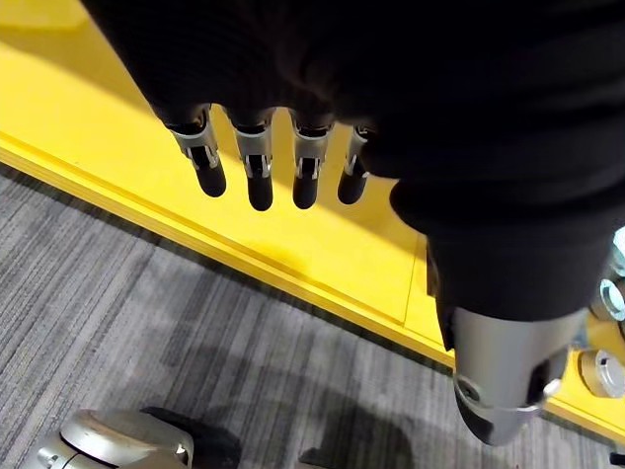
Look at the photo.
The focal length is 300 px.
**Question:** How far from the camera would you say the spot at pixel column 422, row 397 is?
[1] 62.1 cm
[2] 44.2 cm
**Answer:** [1] 62.1 cm

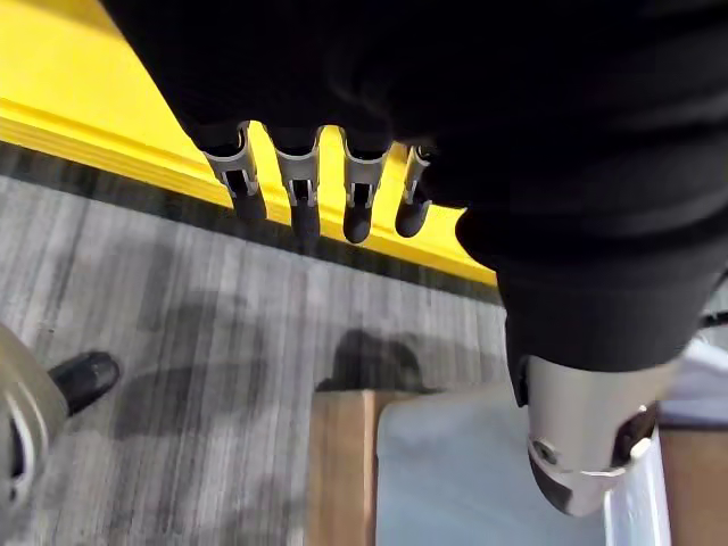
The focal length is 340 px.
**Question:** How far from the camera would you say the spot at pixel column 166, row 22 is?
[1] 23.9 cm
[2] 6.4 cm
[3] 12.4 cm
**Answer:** [2] 6.4 cm

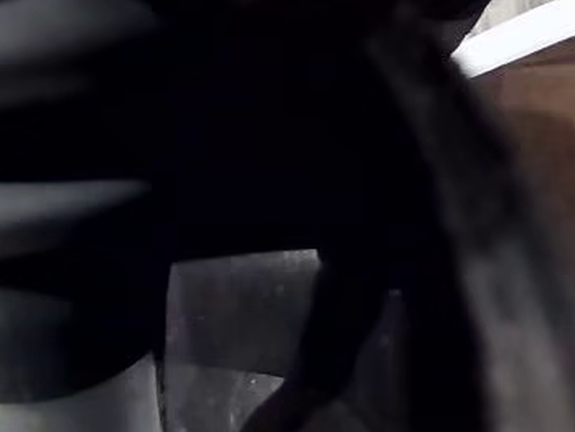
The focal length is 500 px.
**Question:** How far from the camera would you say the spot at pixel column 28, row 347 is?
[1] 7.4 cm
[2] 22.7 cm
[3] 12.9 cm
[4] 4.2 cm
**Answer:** [4] 4.2 cm

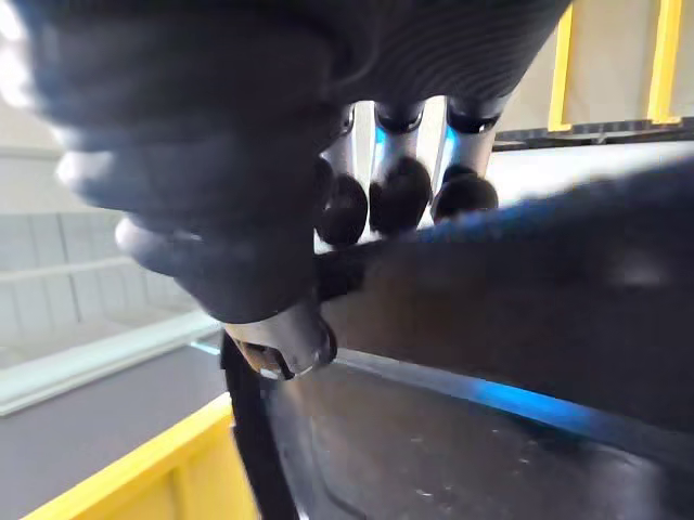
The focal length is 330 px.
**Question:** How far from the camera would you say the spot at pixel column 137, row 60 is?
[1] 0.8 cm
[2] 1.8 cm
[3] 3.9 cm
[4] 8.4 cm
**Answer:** [3] 3.9 cm

